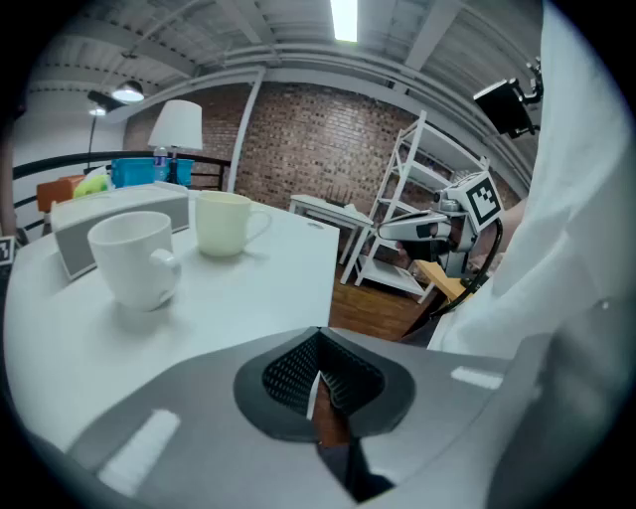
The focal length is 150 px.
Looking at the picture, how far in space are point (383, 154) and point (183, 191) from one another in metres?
2.205

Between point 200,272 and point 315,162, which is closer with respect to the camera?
point 200,272

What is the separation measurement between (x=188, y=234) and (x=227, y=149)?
261.1 cm

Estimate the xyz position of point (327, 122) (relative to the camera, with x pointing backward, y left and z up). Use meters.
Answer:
(-1.617, -0.123, 1.751)

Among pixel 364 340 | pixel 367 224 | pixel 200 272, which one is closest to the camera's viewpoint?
pixel 364 340

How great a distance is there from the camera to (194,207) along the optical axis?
381mm

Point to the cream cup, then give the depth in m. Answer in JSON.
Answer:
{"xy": [227, 224], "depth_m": 0.195}

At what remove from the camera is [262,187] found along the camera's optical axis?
2046 millimetres

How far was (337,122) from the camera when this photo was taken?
5.264 ft

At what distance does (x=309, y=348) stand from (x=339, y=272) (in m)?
1.761

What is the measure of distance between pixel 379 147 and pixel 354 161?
39.2 cm

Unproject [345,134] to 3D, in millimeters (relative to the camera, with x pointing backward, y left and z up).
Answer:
(-1658, -358, 1581)

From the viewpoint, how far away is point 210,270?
0.182 m

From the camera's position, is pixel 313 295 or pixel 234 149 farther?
pixel 234 149

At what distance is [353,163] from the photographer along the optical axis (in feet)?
5.880

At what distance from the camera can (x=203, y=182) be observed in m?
2.019

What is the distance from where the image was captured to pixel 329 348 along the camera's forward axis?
88mm

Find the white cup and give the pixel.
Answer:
(134, 257)

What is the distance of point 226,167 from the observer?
6.440 feet
